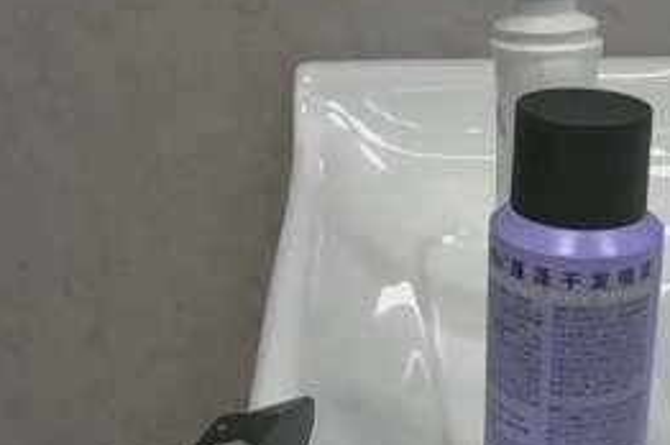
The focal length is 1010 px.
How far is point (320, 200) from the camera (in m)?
0.428
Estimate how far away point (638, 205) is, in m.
0.245
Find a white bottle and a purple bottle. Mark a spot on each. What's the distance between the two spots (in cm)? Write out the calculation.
White bottle: at (543, 44), depth: about 34.6 cm
Purple bottle: at (576, 239), depth: about 24.0 cm
Difference in the image plane: about 6.1 cm
Depth difference = 34.6 - 24.0 = 10.6 cm
Total distance = sqrt(difference in the image plane^2 + depth difference^2) = sqrt(6.1^2 + 10.6^2) = 12.2 cm
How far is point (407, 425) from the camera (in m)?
0.303
